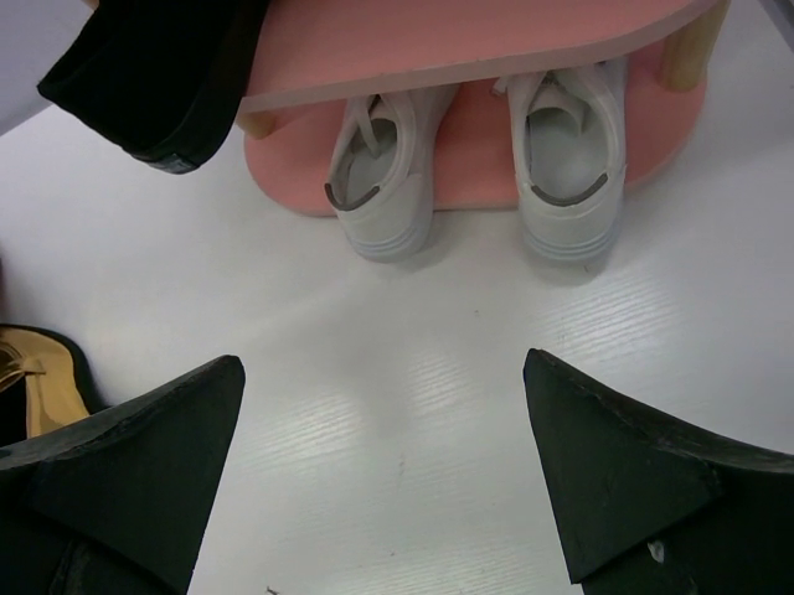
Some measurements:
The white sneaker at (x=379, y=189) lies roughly 7.8 in from the fingertips.
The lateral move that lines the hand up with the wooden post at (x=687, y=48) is 7.6 in right.
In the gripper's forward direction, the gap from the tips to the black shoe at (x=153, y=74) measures 5.8 in.
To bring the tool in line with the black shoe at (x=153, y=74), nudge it left.
